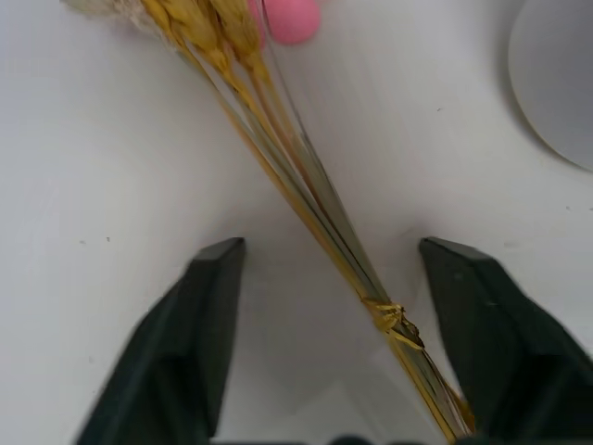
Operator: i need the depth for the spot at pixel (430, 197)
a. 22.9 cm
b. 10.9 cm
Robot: b
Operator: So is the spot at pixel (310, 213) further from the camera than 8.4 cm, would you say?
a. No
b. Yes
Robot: b
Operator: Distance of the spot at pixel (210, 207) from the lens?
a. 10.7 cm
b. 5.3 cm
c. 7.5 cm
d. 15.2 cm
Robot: a
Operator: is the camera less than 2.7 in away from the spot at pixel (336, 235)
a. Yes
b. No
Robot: b
